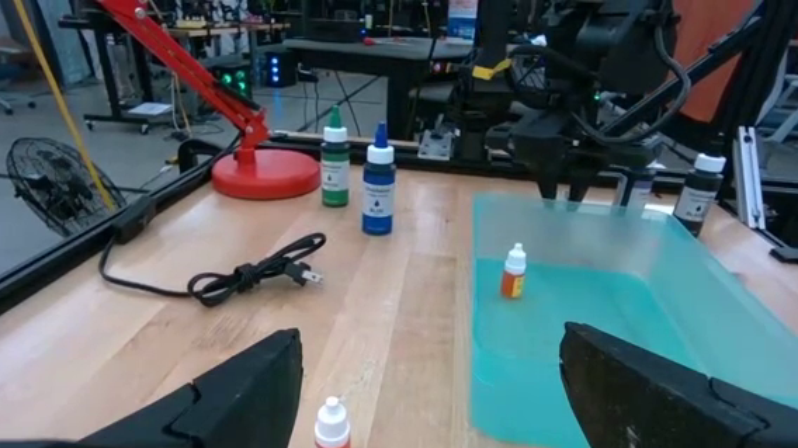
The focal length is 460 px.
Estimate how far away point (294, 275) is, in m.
0.407
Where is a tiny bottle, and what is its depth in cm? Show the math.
Position in the image: (514, 267)
Edge pixels: (510, 298), (518, 243)
Apparent size = sqrt((518 - 510)^2 + (298 - 243)^2) = 56 px
True size ≈ 5.2 cm
Depth = focal length * true size / apparent size = 460 * 5.2 / 56 = 42.7 cm
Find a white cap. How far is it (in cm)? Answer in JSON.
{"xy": [333, 426], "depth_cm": 24.0}
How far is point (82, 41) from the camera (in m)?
4.047
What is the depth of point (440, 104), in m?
1.046
